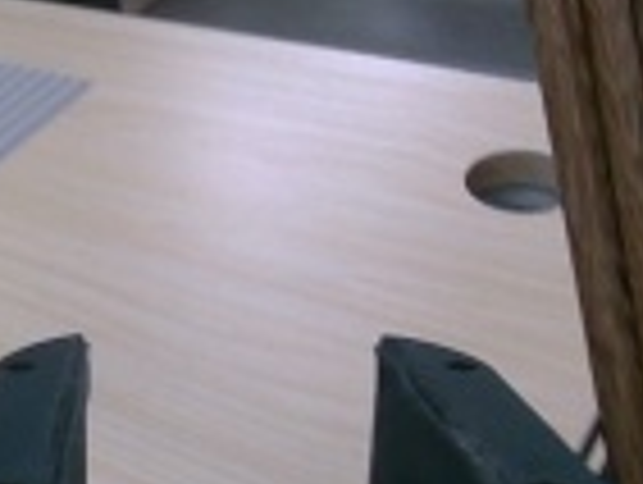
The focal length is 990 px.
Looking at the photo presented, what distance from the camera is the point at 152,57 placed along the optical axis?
59.1cm

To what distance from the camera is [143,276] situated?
1.415ft

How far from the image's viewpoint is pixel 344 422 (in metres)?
0.361

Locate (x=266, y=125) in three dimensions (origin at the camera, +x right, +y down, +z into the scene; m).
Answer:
(-0.030, -0.059, 0.526)

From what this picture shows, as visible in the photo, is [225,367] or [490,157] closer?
[225,367]

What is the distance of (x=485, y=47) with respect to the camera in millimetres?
1974

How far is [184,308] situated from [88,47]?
25.7cm

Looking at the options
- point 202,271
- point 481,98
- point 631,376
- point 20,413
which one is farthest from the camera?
point 481,98

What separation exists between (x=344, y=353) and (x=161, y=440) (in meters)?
0.080

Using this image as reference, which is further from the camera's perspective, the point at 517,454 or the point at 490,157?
the point at 490,157

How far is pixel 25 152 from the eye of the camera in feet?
1.696

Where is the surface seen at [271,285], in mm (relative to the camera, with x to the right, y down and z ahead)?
(-22, 19, 425)

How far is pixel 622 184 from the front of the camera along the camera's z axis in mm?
190

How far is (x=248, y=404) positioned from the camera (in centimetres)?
37.0

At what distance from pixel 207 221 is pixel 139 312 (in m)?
0.067

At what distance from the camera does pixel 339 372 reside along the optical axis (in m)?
0.383

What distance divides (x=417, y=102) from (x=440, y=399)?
449 millimetres
